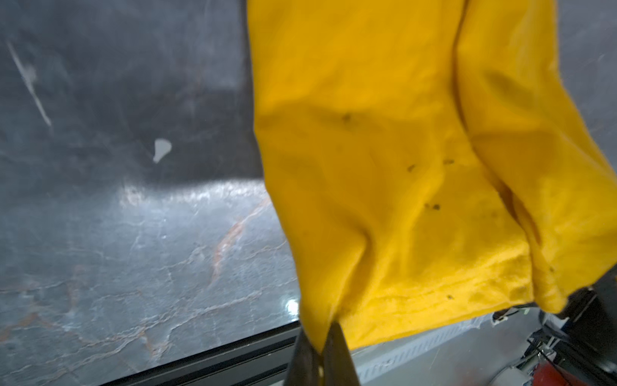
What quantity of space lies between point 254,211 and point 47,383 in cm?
14.6

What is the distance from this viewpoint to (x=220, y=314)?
18.6 centimetres

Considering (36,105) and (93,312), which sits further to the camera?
(93,312)

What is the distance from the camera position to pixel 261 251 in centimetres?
17.6

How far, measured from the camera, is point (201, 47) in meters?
0.113

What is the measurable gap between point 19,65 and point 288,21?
3.96 inches

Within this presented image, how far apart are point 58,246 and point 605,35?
46.2 centimetres

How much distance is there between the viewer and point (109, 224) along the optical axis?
0.423 feet

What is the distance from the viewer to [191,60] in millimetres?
114

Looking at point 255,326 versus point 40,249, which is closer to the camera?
point 40,249

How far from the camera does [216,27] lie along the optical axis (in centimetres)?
11.2

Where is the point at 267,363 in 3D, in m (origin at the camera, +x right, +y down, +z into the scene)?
(-0.036, 0.143, 0.232)

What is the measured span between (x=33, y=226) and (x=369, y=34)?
174mm

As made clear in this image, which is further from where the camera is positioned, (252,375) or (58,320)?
(252,375)

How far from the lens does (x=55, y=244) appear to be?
0.123m

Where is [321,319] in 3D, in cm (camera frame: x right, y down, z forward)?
(0.4, 3.8, 8.3)

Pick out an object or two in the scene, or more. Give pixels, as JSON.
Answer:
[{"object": "hem", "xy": [410, 299]}]

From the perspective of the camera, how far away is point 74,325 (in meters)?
0.144
